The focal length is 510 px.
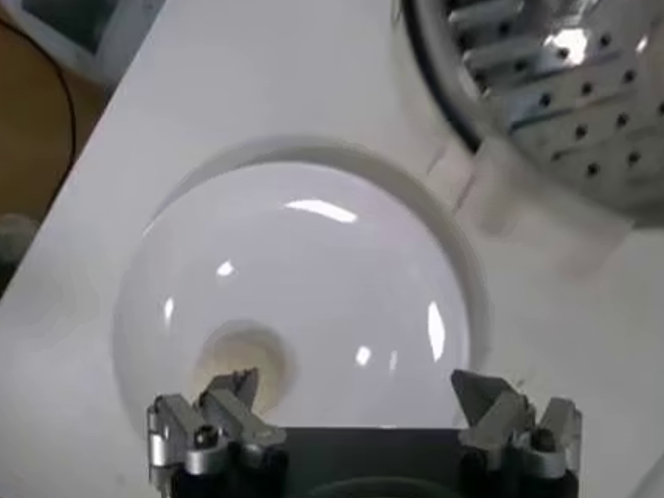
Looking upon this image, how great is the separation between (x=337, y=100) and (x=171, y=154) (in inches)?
6.06

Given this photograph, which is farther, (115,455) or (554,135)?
(115,455)

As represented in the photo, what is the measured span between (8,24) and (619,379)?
1404 mm

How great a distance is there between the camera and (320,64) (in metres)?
0.440

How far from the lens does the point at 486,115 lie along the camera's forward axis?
0.980ft

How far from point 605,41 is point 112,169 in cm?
39.2

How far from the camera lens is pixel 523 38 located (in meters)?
0.293

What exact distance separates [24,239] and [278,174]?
1.093 metres

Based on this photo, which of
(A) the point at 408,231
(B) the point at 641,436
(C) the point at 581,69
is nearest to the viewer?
(C) the point at 581,69

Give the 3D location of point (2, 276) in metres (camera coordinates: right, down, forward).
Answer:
(-0.817, 0.069, 1.249)

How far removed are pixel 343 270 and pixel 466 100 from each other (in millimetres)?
198

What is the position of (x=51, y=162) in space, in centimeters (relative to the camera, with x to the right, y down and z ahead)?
(-67.6, -20.9, 122.5)

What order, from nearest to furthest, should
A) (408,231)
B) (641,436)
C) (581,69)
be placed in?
(581,69) → (408,231) → (641,436)

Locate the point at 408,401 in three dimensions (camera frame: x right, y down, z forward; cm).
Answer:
(7.0, 13.8, 45.9)

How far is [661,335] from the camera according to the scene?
453 millimetres

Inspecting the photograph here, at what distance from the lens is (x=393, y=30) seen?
0.436 metres

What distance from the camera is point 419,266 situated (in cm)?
43.7

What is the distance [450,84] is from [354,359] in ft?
0.852

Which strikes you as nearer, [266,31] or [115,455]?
[266,31]

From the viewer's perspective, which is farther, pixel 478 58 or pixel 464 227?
pixel 464 227

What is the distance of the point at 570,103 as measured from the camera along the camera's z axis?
0.298 meters

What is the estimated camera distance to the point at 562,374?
460 millimetres

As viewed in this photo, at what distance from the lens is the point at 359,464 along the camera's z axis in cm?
14.7
